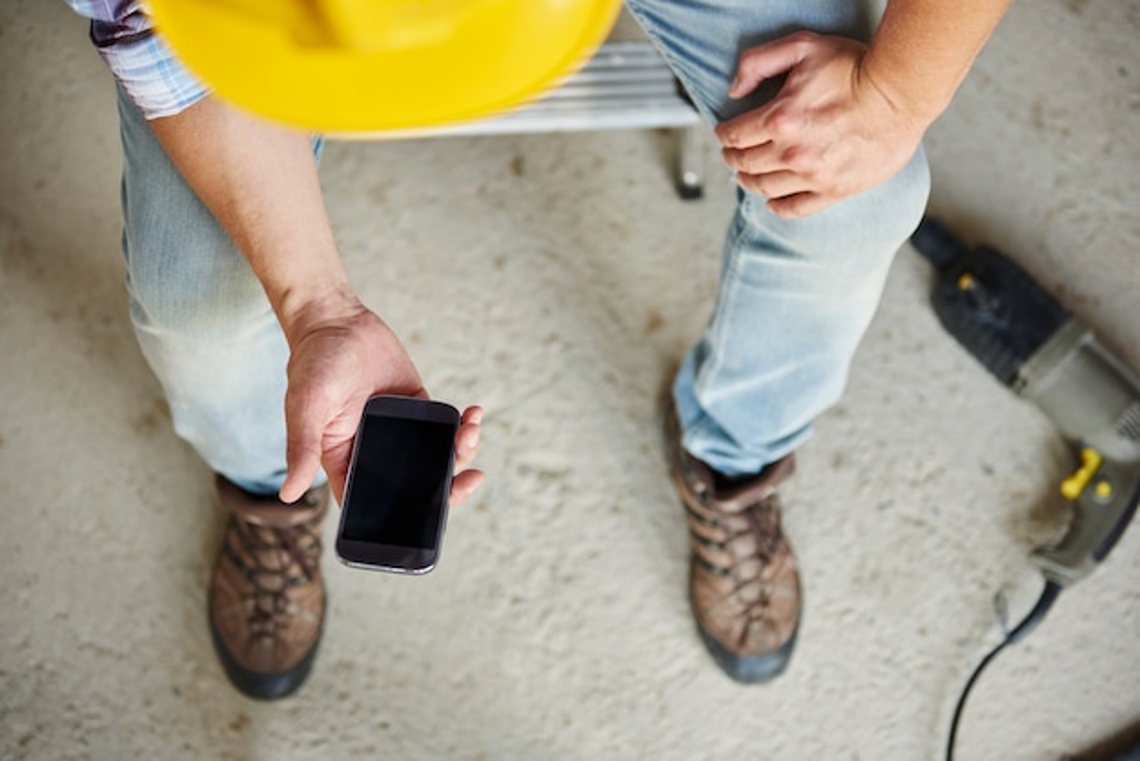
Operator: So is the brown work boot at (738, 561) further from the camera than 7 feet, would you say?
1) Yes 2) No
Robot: 2)
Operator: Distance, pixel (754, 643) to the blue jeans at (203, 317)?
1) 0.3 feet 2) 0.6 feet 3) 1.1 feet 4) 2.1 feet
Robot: 4)
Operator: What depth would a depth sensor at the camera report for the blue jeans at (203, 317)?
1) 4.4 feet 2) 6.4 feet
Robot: 1)
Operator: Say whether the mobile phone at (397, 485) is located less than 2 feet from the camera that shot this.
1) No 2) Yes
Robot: 1)
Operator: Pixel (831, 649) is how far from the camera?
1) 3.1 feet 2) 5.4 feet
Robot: 2)
